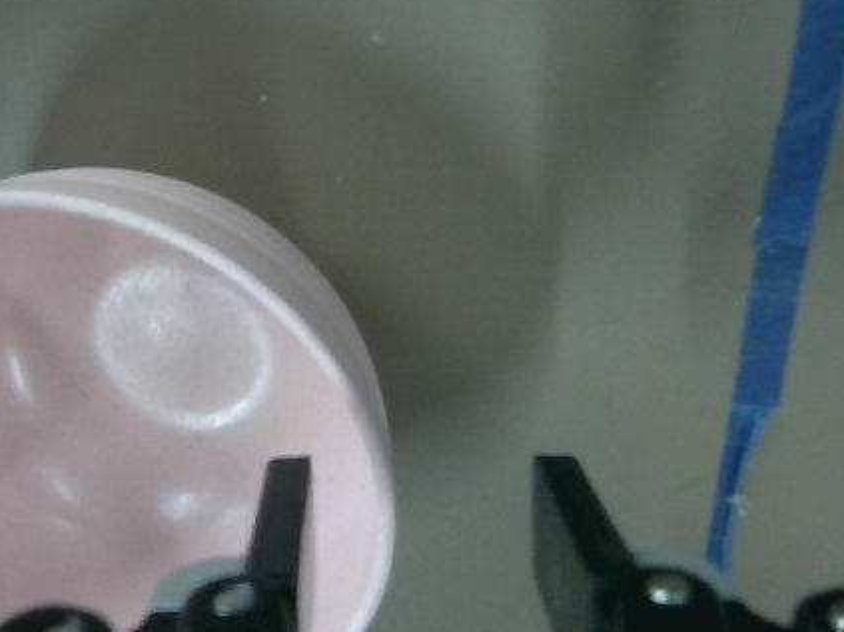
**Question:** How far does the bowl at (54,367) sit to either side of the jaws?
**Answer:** I'd say 8.8 cm to the left.

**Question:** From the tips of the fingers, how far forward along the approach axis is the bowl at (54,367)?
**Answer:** About 7.3 cm, forward only.

